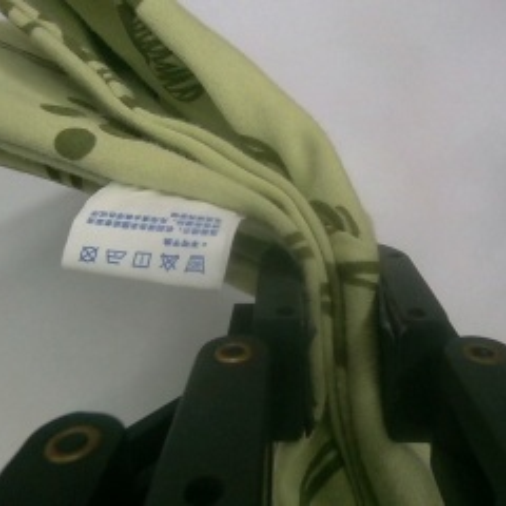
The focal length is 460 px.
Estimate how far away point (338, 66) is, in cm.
31.5
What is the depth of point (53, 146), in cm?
8.5
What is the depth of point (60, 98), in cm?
9.2
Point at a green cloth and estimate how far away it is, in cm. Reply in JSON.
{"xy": [157, 95], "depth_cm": 11.5}
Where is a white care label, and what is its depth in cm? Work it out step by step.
Location: (150, 232)
Opposite edges: (143, 278), (157, 195)
Apparent size = sqrt((157 - 143)^2 + (278 - 195)^2) = 84 px
Physical size ≈ 1.6 cm
Depth = focal length * physical size / apparent size = 460 * 1.6 / 84 = 8.8 cm
